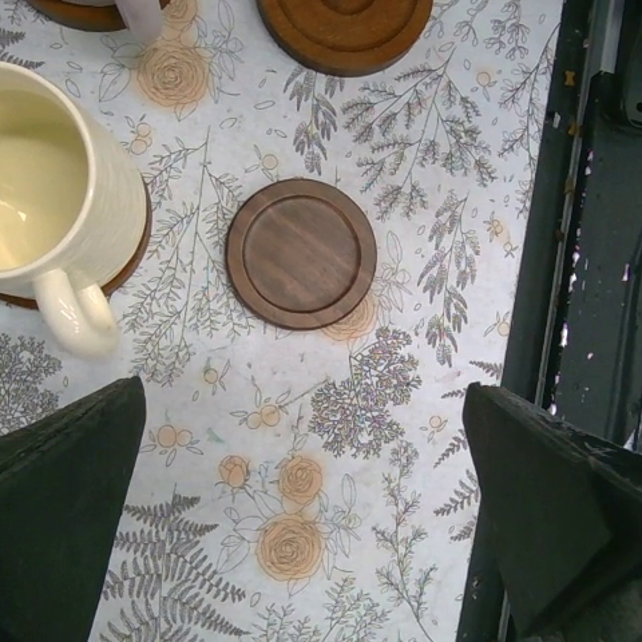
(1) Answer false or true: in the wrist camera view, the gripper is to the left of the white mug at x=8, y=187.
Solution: False
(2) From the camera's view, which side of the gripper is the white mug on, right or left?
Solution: Left
